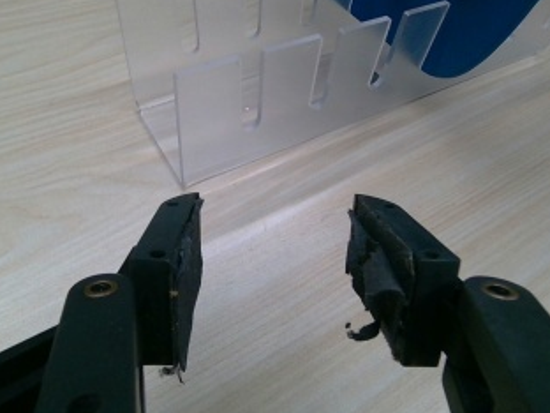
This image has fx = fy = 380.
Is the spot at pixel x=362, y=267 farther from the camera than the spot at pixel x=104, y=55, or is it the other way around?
spot at pixel x=104, y=55

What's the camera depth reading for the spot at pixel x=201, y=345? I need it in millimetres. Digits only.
151

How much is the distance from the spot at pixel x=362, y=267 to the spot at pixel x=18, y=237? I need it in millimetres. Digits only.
154

